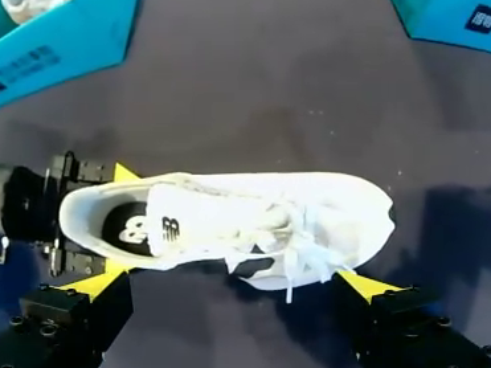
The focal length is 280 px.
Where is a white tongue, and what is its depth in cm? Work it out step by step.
Position in the image: (188, 219)
Endpoints: (147, 221), (278, 213)
Size in pixels = √((278 − 147)² + (221 − 213)²) = 131 px
Actual size ≈ 9.2 cm
Depth = focal length × actual size / size in pixels = 280 × 9.2 / 131 = 19.7 cm
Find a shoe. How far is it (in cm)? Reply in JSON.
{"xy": [282, 230], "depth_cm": 19.9}
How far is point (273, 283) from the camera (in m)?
0.245
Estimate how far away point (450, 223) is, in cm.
24.2
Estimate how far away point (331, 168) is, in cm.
28.1
